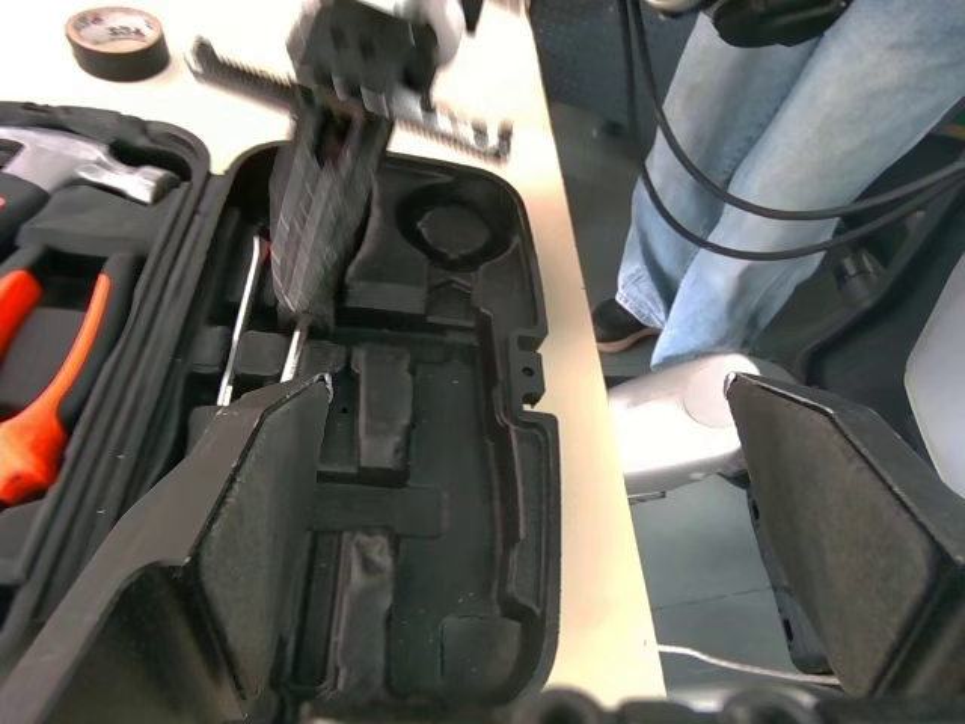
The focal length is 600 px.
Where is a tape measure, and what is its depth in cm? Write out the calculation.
Pixel: (118, 44)
Endpoints: (74, 55), (162, 33)
Apparent size = sqrt((162 - 74)**2 + (55 - 33)**2) = 91 px
True size ~ 4.8 cm
Distance from the camera = focal length * true size / apparent size = 600 * 4.8 / 91 = 31.6 cm
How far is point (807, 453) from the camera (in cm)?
8.0
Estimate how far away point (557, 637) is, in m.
0.179
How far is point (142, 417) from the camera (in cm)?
19.1
